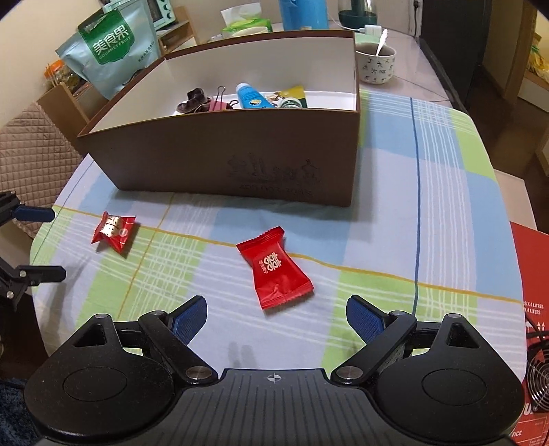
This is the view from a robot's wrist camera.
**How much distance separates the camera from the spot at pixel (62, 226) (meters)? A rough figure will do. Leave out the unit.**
0.34

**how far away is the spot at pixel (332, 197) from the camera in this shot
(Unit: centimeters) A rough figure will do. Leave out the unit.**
25

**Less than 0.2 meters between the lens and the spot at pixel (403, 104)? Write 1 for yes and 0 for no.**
0

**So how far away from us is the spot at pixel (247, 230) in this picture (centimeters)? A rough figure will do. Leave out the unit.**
27

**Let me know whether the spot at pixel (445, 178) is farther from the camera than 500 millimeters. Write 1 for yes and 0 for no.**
0

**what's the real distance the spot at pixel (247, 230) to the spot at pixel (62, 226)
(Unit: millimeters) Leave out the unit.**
358

